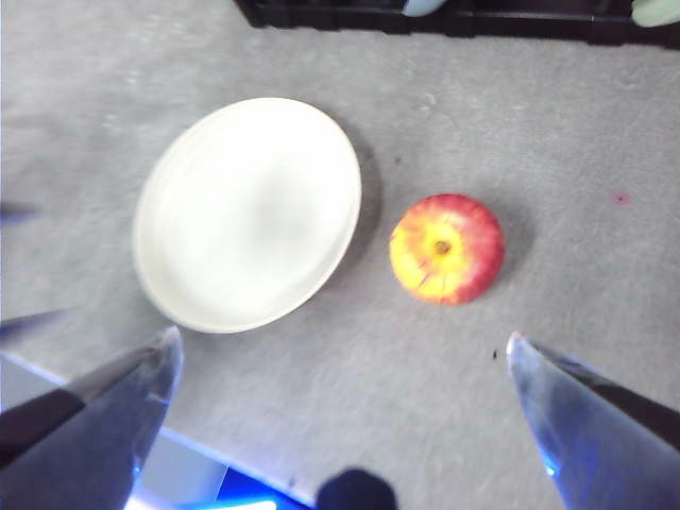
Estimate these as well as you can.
> Nudging the apple so it sits further from the image's vertical centre line means moving it which way, left or right? Answer in JSON.
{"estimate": "right"}
> To put the apple dead centre, is aiming the camera a bit more to the left the correct fix? Answer in JSON.
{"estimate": "no"}
